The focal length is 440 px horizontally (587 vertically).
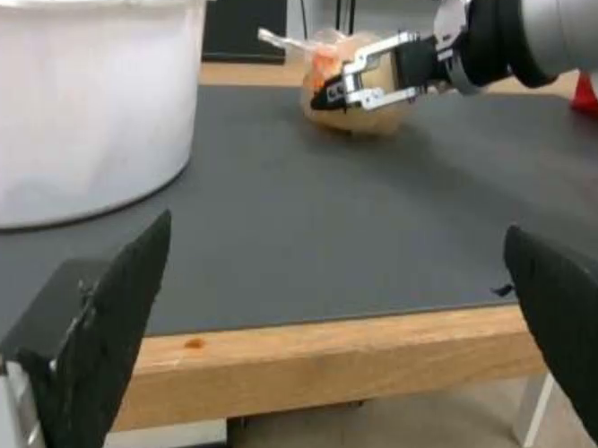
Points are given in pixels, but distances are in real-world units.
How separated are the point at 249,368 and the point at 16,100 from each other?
0.548ft

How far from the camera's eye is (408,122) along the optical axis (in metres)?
0.485

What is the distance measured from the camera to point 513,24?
0.305m

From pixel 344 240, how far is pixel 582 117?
0.440m

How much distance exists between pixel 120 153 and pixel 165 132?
0.116 ft

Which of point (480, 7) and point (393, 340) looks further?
point (480, 7)

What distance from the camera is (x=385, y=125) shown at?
1.422 ft

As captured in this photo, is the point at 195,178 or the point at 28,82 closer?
the point at 28,82

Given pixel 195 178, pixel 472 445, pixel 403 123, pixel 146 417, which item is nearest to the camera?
pixel 146 417

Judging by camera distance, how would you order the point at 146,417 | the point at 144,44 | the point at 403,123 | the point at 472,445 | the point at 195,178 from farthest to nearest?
the point at 472,445 > the point at 403,123 > the point at 195,178 > the point at 144,44 > the point at 146,417

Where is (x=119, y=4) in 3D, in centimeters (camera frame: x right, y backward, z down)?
(-9.9, -24.2, -9.0)

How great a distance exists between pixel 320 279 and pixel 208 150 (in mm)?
178

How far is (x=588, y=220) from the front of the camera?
0.315 metres

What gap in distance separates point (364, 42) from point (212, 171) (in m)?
0.175

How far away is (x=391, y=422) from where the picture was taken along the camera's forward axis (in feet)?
3.951

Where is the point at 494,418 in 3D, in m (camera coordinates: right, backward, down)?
(0.562, -1.231, 0.421)

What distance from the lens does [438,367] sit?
0.225m

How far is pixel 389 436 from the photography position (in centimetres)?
116.7

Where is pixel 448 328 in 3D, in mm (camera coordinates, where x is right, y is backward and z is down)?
(78, -225, 41)

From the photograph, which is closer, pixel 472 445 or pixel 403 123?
pixel 403 123

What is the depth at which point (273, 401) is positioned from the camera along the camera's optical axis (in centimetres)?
21.2

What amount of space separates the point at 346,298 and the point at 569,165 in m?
0.296

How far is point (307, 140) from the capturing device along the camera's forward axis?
0.417 m
